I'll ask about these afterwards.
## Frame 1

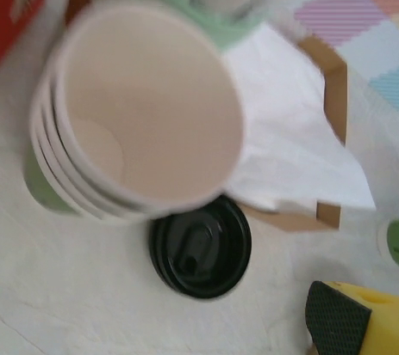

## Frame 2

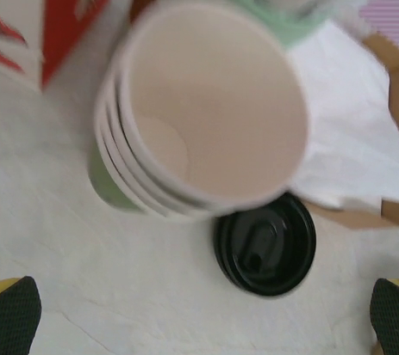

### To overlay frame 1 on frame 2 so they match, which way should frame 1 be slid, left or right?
right

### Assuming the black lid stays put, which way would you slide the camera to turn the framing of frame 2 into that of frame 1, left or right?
right

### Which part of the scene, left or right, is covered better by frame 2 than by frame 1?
left

